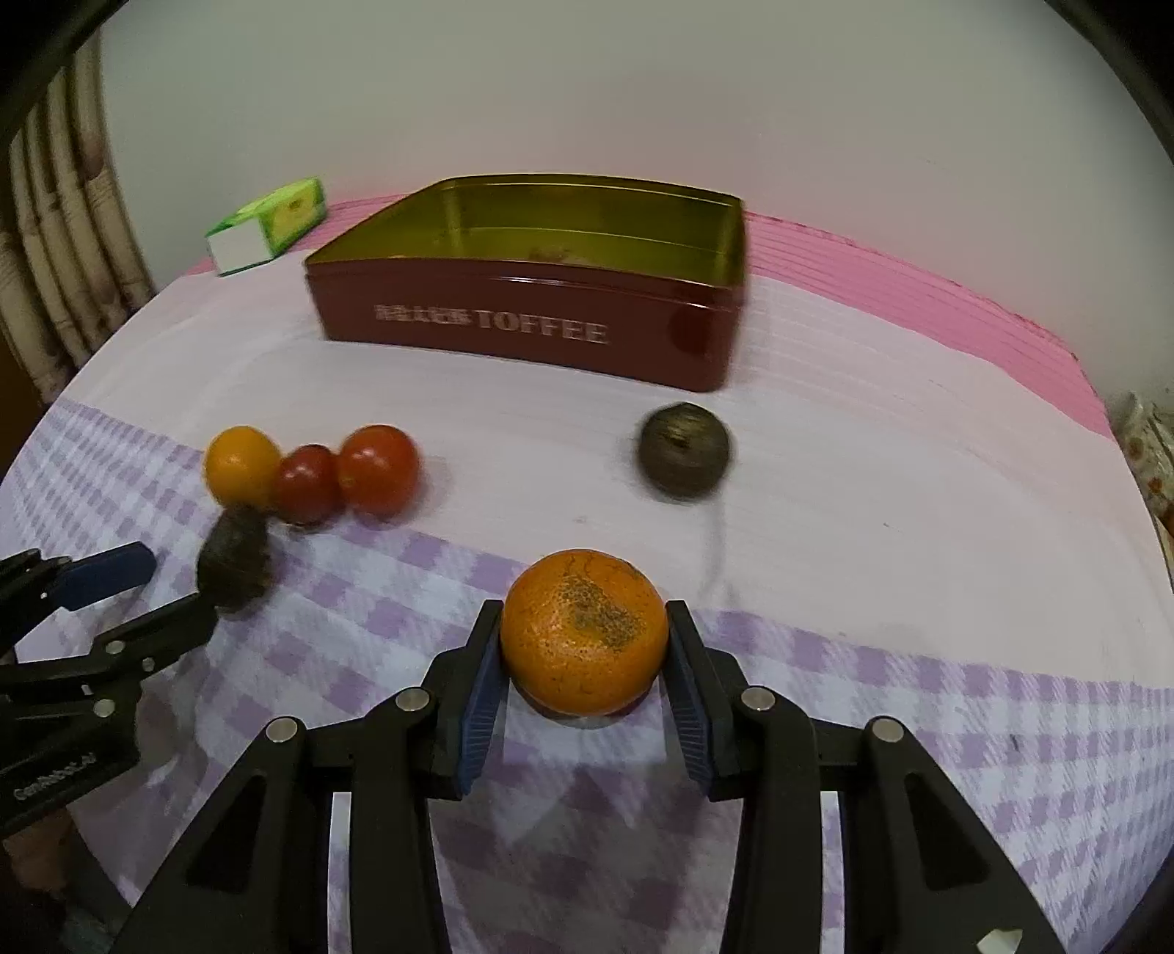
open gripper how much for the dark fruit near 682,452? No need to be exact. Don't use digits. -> Three centimetres
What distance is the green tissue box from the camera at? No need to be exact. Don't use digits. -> Thirty-two centimetres
